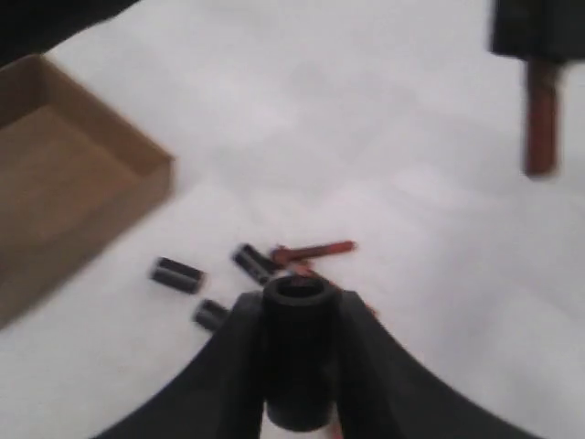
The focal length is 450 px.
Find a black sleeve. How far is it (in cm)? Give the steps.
Pixel: (298, 358)
Edge pixels: (267, 351), (334, 355)
Size in the image = sqrt((334 - 267)^2 + (355 - 351)^2) = 67 px
Actual size: about 1.6 cm
Depth = focal length * actual size / size in the image = 450 * 1.6 / 67 = 10.7 cm
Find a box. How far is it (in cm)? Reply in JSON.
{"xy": [63, 184], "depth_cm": 35.3}
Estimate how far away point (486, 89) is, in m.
0.542
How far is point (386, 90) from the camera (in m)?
0.503
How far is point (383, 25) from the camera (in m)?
0.567
